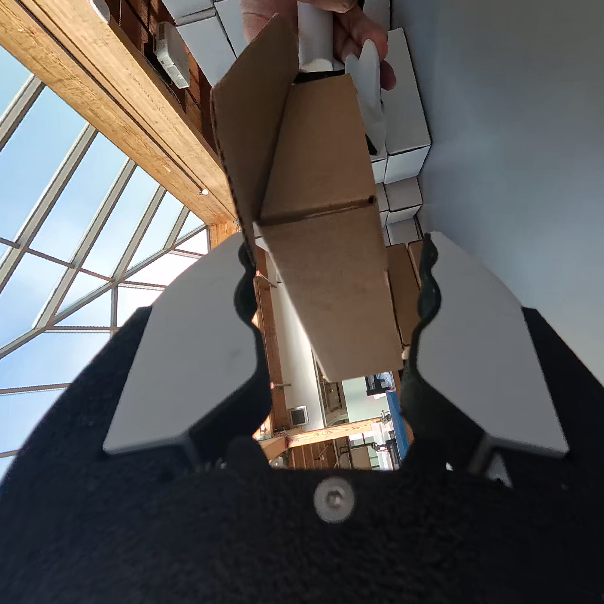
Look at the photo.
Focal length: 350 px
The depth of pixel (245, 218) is 11.7 centimetres.
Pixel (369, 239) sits 12.8 centimetres from the camera.
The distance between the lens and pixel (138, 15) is 459.5 centimetres.
